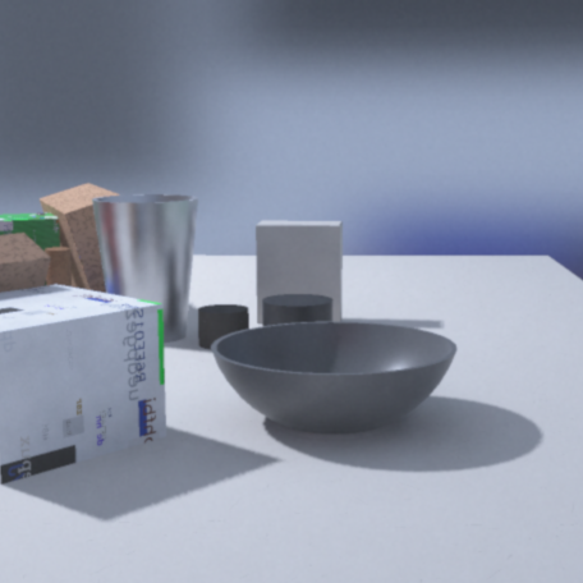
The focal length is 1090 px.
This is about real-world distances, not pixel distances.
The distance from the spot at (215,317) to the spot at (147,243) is 7.5 centimeters.
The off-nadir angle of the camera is 80°.
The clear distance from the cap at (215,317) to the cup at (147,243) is 1.8 centimeters.
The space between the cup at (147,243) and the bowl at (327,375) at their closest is 16.4 centimeters.
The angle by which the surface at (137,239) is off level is 84°.
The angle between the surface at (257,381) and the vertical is 24°.
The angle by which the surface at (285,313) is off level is 90°.
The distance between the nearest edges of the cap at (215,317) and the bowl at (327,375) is 12.5 centimeters.
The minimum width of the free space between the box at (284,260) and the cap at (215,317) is 6.4 centimeters.
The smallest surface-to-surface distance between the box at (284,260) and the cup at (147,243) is 5.8 centimeters.
